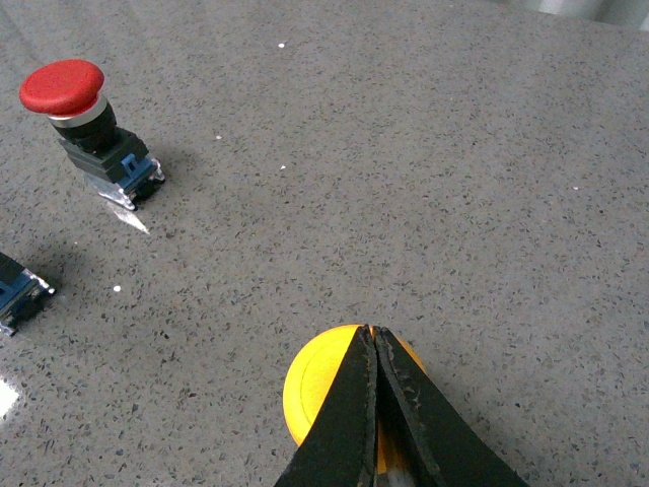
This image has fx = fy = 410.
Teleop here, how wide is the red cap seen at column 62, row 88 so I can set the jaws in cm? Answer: roughly 3.6 cm
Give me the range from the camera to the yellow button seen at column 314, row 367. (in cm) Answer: roughly 10.6 cm
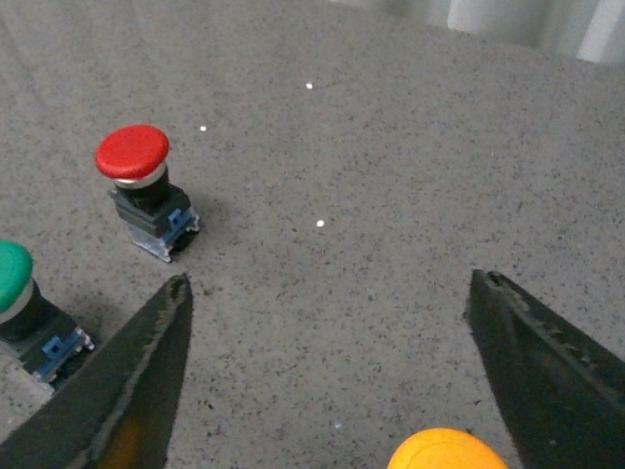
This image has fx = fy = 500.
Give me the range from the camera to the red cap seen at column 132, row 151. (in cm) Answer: roughly 25.0 cm
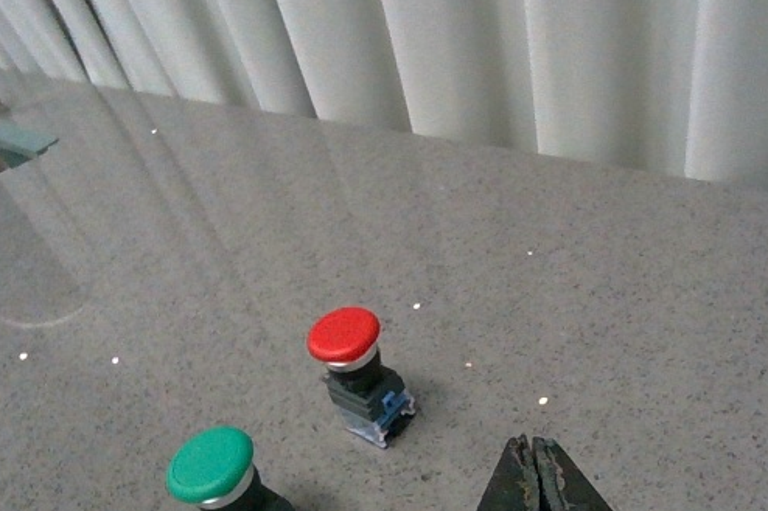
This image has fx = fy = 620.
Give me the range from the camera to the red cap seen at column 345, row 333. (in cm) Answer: roughly 31.5 cm
